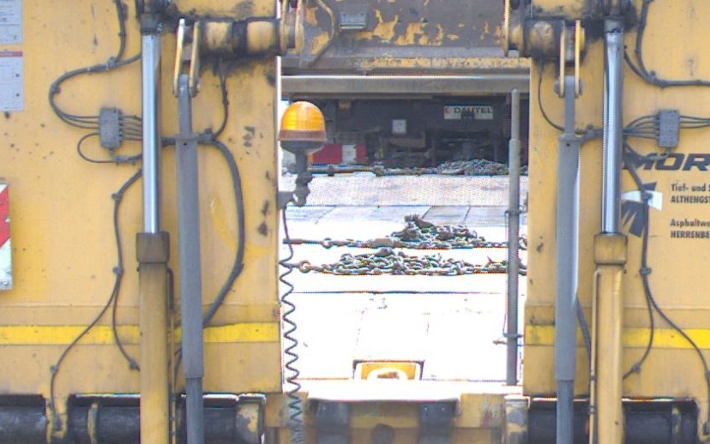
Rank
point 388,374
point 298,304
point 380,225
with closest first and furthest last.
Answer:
1. point 388,374
2. point 298,304
3. point 380,225

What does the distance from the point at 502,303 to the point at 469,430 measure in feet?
4.81

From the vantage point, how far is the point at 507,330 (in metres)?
8.64

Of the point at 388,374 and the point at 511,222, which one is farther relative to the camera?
the point at 511,222

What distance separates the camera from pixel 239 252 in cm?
778

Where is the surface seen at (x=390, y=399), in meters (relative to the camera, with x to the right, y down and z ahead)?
(0.10, 0.49, 8.10)

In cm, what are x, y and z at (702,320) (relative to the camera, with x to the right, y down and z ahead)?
(95, 27, 802)

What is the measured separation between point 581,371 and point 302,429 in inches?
31.9

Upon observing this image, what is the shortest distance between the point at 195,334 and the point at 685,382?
4.27 ft

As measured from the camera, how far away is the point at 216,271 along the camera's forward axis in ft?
25.5

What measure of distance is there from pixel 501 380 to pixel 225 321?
898mm

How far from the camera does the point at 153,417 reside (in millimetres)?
7741

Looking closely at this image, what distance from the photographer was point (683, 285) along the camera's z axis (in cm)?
775

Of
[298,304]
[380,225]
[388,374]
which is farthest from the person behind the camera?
[380,225]

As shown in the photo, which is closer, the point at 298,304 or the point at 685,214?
the point at 685,214

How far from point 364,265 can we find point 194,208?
357 centimetres

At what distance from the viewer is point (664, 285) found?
770 cm

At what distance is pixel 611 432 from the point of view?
7.67 metres

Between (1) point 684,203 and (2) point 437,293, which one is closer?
(1) point 684,203

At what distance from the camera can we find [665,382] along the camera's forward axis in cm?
772

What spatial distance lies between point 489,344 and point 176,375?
1212 mm

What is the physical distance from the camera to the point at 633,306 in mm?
7653

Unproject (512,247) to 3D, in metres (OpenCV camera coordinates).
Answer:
(0.65, 0.10, 12.09)
